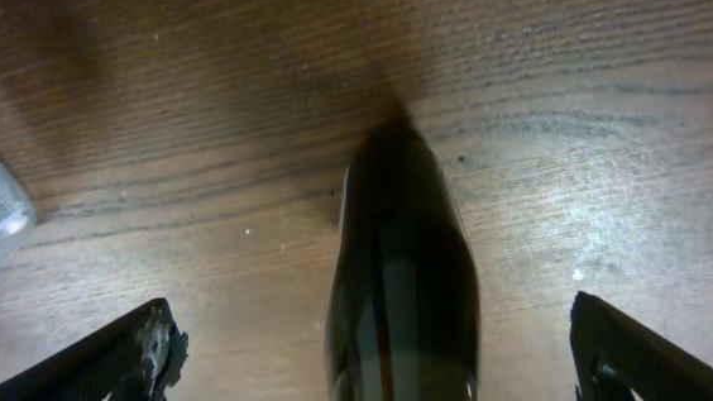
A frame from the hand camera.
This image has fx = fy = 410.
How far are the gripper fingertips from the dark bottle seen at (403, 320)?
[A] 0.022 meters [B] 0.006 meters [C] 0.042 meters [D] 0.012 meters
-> A
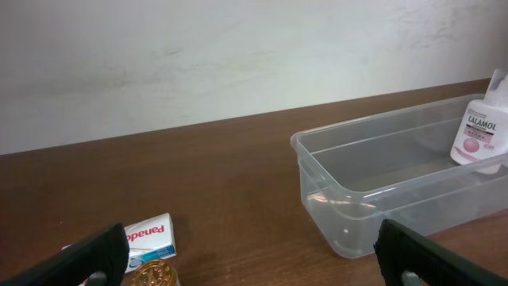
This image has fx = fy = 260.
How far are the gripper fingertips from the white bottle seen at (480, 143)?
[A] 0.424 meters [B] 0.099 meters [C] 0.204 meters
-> A
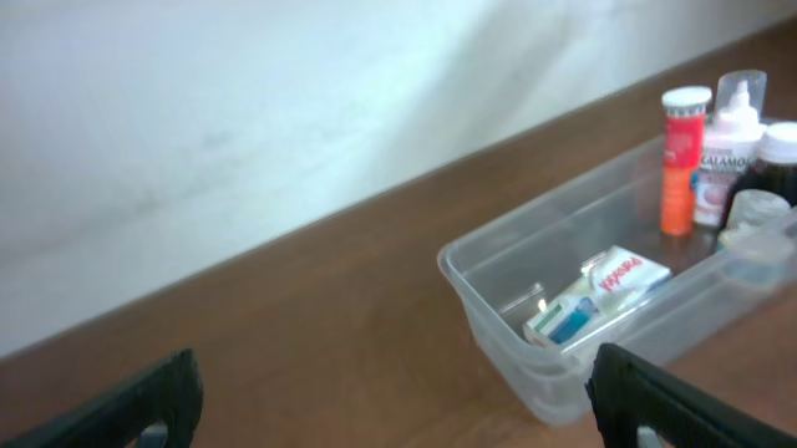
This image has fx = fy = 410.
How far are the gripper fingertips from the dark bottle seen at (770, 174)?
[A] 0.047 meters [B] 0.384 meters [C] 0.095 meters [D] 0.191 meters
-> B
